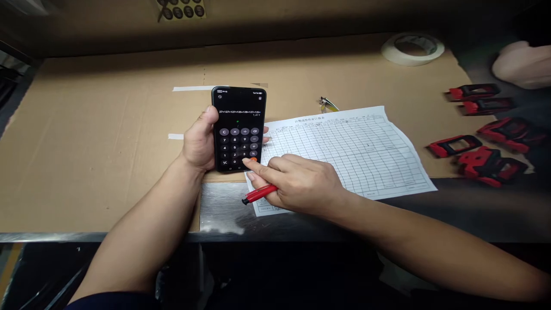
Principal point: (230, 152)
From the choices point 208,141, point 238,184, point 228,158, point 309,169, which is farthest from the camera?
point 238,184

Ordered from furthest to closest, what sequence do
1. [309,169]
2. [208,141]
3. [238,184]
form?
[238,184] > [208,141] > [309,169]

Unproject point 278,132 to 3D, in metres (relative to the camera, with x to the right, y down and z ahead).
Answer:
(0.091, -0.051, 0.259)

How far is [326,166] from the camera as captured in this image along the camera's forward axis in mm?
160

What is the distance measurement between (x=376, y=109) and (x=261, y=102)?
0.809ft

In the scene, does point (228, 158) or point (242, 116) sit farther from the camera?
point (228, 158)

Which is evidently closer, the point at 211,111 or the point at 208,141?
the point at 211,111

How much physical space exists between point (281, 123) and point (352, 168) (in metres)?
0.157

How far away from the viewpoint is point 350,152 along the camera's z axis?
0.771 feet

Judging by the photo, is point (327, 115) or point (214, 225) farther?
point (327, 115)

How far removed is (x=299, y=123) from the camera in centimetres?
25.7

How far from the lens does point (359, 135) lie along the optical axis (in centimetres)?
24.8

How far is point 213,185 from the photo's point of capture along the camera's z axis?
0.246 m

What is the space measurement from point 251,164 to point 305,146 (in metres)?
0.121

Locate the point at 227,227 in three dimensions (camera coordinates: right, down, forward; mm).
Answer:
(-5, 166, 226)

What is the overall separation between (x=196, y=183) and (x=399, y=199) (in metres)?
0.331

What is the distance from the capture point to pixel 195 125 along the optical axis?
16.0cm

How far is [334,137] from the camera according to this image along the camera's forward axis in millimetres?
247

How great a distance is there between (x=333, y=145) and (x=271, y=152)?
0.355 ft

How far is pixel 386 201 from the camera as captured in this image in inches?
8.86

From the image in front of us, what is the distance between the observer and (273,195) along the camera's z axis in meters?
0.172

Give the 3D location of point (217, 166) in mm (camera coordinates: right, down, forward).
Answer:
(-21, 32, 221)

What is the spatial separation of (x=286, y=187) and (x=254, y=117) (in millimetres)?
133
